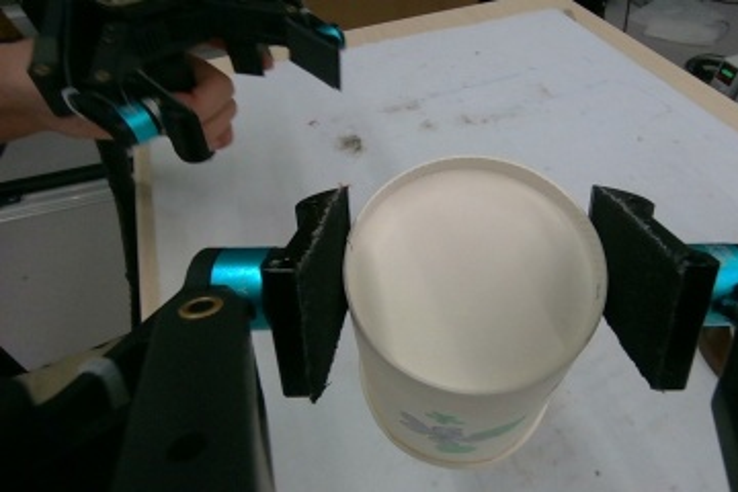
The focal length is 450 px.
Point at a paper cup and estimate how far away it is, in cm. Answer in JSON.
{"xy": [474, 269], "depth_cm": 9.3}
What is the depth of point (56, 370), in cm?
36.0
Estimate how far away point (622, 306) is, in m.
0.092
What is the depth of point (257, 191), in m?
0.362
